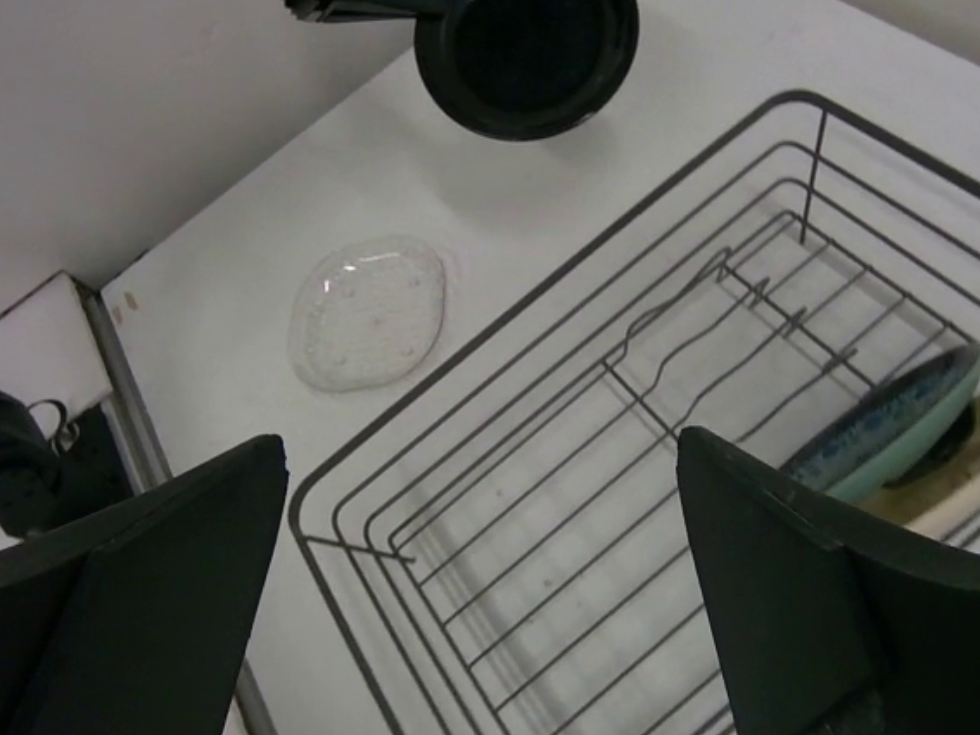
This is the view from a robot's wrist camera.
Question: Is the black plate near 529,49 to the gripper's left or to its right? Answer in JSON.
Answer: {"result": "right"}

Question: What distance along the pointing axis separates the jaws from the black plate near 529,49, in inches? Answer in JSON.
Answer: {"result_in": 14.5}

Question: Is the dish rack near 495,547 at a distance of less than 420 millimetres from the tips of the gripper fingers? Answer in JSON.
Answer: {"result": true}

